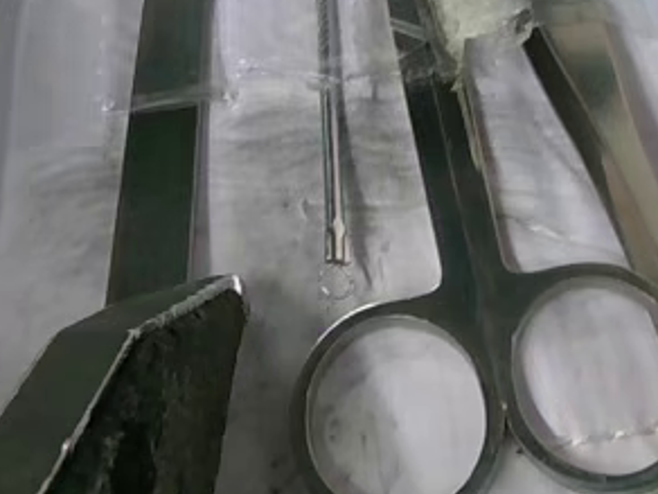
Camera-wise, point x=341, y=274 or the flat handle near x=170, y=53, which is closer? point x=341, y=274
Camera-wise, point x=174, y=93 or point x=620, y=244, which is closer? point x=620, y=244
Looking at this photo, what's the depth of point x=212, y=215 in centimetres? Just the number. 11.8
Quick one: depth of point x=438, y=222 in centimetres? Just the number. 11.2
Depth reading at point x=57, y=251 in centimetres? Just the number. 11.5
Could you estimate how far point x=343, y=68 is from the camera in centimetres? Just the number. 12.6
